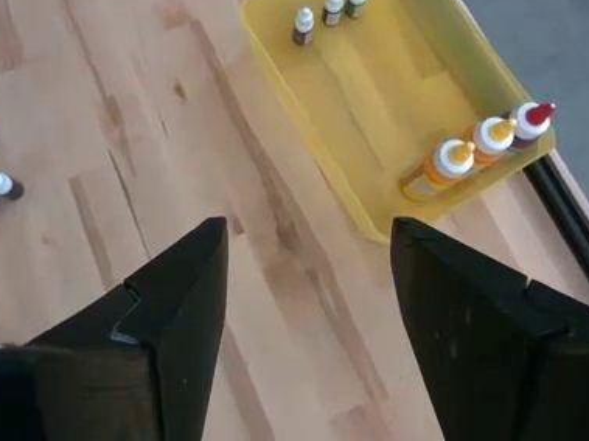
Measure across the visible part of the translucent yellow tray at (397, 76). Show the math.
Real size ≈ 19.8 cm
Edges: (301, 133), (476, 28)
Size in the image = √((476 − 301)² + (133 − 28)²) = 204 px
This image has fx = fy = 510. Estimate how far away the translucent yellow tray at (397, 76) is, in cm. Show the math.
Distance from the camera = focal length × real size / size in the image = 510 × 19.8 / 204 = 49.5 cm
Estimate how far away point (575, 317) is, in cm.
6.7
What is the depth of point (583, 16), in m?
1.562
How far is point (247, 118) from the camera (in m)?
0.495
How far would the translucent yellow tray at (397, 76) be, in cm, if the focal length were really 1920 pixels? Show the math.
Distance from the camera = focal length × real size / size in the image = 1920 × 19.8 / 204 = 186.4 cm
